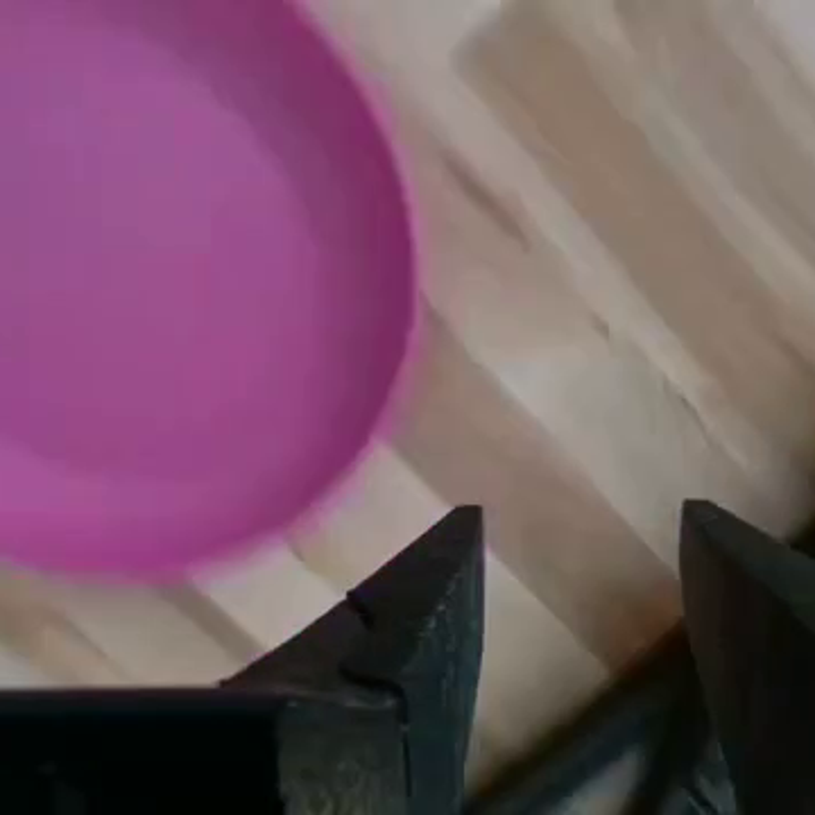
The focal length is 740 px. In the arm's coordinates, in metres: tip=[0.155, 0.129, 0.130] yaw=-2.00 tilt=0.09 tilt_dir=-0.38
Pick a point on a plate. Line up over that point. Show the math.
Plate: pixel (73, 272)
Going straight down, the gripper lands at: (547, 350)
Gap right in the picture ~ -0.153 m
Gap up in the picture ~ 0.027 m
Picture right, in the arm's axes = (cos(yaw), sin(yaw)) = (cos(-2.00), sin(-2.00)) = (-0.416, -0.909)
Picture up, in the arm's axes = (-sin(yaw), cos(yaw)) = (0.909, -0.416)
Move = gap right * picture right + gap up * picture up = -0.153 * (-0.416, -0.909) + 0.027 * (0.909, -0.416) = (0.088, 0.128) m
Goal = tip + move = (0.155, 0.129) + (0.088, 0.128) = (0.243, 0.257) m
Distance to move = sqrt(0.088**2 + 0.128**2) = 0.155 m
Lined up to begin with (within 0.02 m)? 0.155 >= 0.02, so no
